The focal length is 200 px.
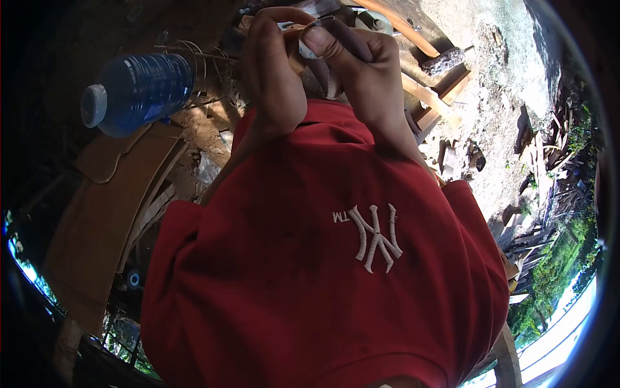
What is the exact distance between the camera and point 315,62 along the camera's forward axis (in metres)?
0.163

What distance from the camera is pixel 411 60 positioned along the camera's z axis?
480 millimetres

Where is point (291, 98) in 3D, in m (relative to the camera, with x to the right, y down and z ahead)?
(-0.012, -0.073, 0.132)

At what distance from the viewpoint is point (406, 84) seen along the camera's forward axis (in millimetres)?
499

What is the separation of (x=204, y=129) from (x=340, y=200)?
140.9 centimetres

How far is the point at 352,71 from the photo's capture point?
0.122 meters

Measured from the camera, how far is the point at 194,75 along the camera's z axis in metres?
0.550

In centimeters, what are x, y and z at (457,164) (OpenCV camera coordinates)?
(141.8, -32.4, 147.1)

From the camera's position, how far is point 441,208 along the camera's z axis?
149mm

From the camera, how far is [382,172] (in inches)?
6.56

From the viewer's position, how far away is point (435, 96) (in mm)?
521

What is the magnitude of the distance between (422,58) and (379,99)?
2.064 feet

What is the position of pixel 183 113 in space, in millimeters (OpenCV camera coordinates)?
(-911, -624, 1150)

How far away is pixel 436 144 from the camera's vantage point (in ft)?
4.379
